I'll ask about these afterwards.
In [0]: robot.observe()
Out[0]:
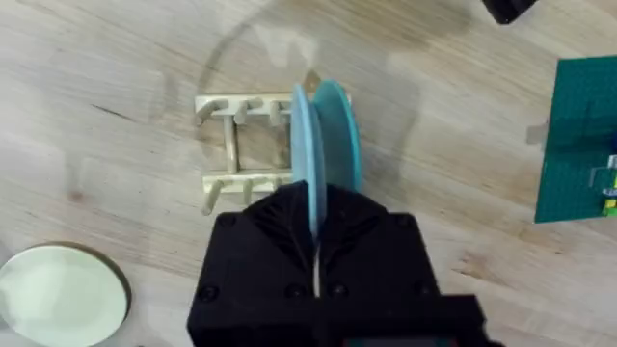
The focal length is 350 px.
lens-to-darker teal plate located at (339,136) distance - 22.0 centimetres
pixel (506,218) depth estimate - 35.8 centimetres
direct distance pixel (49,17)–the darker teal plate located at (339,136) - 23.9 centimetres
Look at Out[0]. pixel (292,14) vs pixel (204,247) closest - pixel (292,14)
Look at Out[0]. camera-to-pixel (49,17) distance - 26.5 centimetres
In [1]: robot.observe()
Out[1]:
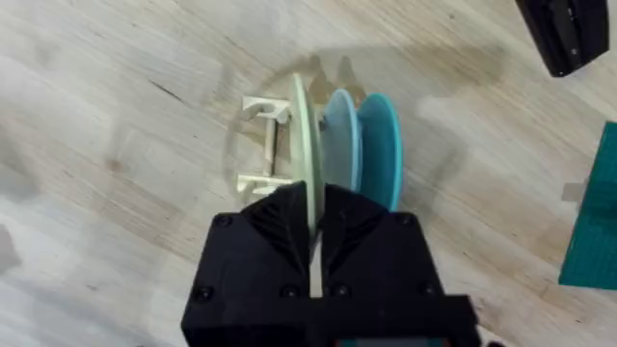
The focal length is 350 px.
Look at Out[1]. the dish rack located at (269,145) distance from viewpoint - 30.6 centimetres
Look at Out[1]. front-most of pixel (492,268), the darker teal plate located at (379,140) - the darker teal plate located at (379,140)
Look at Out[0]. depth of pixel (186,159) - 30.8 centimetres
